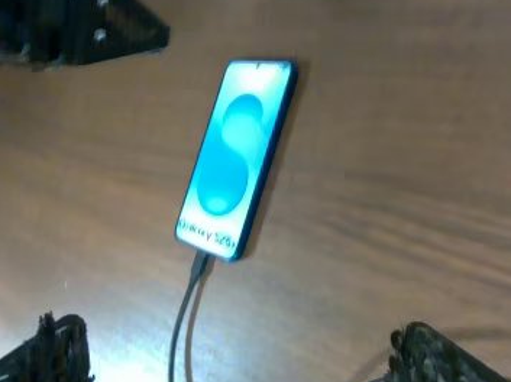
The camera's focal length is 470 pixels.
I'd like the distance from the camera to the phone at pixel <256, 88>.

approximately 0.377 meters

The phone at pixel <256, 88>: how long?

approximately 0.158 meters

